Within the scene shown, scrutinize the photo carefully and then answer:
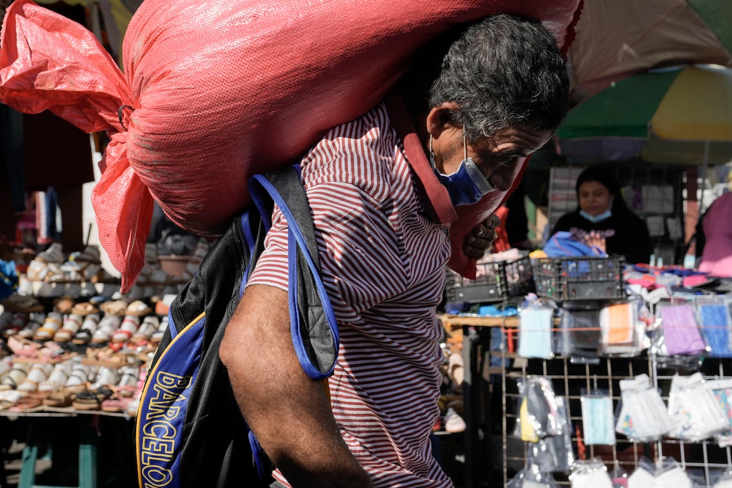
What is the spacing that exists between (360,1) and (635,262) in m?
4.83

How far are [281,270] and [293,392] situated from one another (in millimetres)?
179

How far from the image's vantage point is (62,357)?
5004mm

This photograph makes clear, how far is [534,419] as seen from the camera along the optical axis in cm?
394

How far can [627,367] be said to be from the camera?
4506 mm

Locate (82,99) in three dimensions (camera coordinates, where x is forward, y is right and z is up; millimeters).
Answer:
(1614, -574, 293)

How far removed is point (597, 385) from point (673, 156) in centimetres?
453

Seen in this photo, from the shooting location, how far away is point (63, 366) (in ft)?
15.7

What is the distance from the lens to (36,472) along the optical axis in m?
5.14

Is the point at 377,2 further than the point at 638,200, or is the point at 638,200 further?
the point at 638,200

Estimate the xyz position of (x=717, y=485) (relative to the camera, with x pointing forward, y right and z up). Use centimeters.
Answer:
(378, 164, -113)

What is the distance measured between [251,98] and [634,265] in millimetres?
4526

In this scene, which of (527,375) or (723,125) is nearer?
(527,375)

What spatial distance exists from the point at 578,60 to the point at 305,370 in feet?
19.4

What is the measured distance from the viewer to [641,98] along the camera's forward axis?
6.53 m

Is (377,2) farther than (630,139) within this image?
No

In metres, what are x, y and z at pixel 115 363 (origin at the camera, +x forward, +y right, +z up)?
(4.81, -1.51, -0.72)

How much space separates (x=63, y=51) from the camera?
1.60m

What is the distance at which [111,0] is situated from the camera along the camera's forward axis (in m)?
5.33

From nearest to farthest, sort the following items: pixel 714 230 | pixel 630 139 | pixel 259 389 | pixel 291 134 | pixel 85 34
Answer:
pixel 259 389 → pixel 291 134 → pixel 85 34 → pixel 714 230 → pixel 630 139

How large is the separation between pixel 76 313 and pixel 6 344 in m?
0.50

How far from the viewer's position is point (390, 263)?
1251mm

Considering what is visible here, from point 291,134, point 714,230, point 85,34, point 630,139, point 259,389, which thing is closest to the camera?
point 259,389
